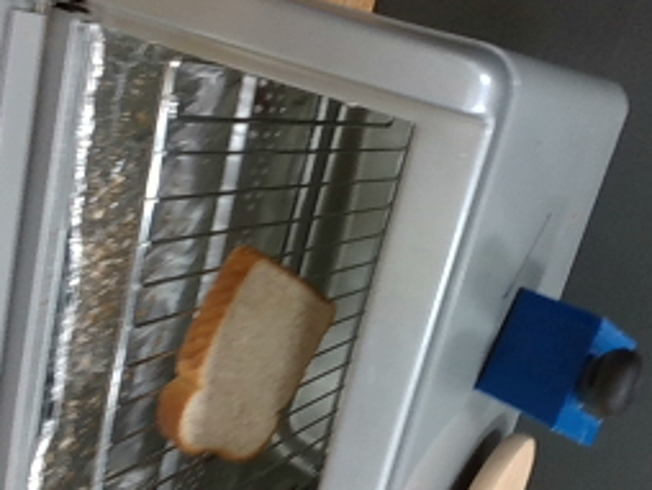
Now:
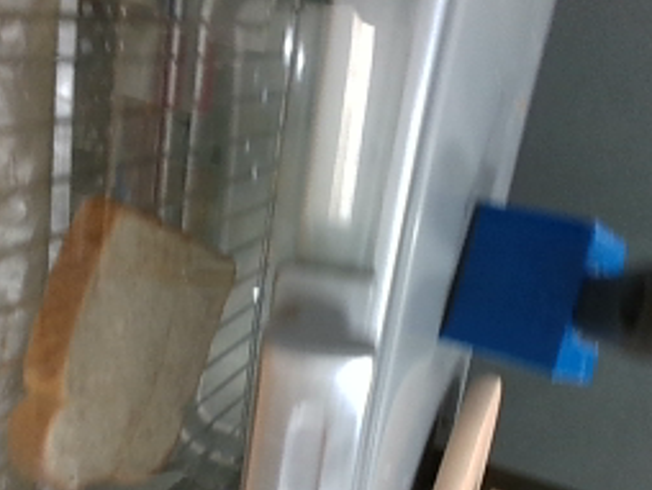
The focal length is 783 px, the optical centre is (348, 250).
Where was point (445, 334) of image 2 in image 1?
[479, 386]
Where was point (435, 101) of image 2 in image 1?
[473, 220]
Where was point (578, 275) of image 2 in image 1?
[583, 355]
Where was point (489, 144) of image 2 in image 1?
[533, 247]
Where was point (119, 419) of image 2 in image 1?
[233, 408]
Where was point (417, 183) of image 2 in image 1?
[455, 272]
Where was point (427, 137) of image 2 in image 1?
[465, 243]
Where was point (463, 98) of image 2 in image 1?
[501, 217]
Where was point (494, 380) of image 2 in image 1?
[526, 434]
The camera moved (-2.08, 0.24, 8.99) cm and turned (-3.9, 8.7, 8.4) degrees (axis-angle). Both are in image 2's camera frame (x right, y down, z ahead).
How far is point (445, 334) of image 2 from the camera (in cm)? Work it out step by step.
Same point in image 1: (479, 386)
Lens distortion: small
Without the rotation = (479, 386) rotated by (3.9, -8.7, -8.4) degrees = (373, 319)
Shift in x = 373 - 445 = -72 px
Pixels from centre = 373 - 348 = 25 px
Depth = (focal length * move right - pixels from centre * move ahead) / shift = (783 * (-2.08) - 25 * 8.99) / (-72) = (-1628.64 - 224.75) / (-72) = -1853.39 / (-72) = 25.7 cm
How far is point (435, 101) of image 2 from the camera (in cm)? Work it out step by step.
Same point in image 1: (473, 220)
Lens distortion: small
Without the rotation = (473, 220) rotated by (3.9, -8.7, -8.4) degrees = (344, 158)
Shift in x = 344 - 435 = -91 px
Pixels from centre = 344 - 348 = -4 px
Depth = (focal length * move right - pixels from centre * move ahead) / shift = (783 * (-2.08) - (-4) * 8.99) / (-91) = (-1628.64 - (-35.96)) / (-91) = -1592.68 / (-91) = 17.5 cm
